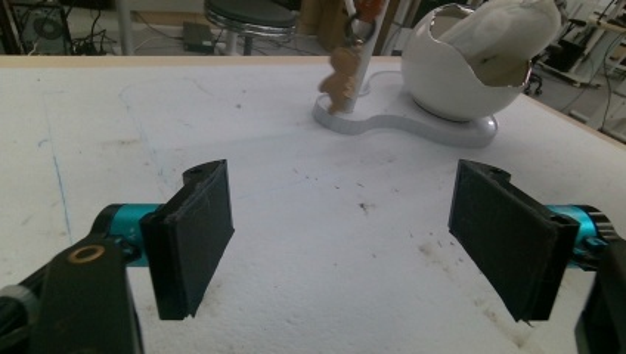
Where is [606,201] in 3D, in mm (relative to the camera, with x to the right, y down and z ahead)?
(309, 26, 336)

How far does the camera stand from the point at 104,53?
1.592m

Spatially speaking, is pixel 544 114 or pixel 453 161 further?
pixel 544 114

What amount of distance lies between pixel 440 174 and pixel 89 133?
0.289 meters

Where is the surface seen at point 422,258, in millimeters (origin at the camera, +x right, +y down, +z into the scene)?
(72, 53, 209)

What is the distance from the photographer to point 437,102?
0.343 metres

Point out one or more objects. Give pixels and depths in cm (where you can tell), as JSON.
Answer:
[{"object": "keyring", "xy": [341, 80]}, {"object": "bowl", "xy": [451, 81], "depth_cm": 31.8}]

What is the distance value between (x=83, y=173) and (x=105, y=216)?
15.7 cm

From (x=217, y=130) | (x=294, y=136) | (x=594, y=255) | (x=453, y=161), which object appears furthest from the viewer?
(x=453, y=161)

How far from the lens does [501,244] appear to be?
8.3cm

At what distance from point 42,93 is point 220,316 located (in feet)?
0.784

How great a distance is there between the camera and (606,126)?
2471 millimetres

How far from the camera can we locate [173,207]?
2.86 inches

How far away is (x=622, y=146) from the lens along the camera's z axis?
49.4 centimetres

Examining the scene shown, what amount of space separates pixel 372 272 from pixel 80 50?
6.333ft

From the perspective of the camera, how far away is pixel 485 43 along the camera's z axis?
0.965 feet

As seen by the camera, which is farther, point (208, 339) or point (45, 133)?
point (45, 133)

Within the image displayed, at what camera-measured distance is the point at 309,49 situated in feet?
8.322
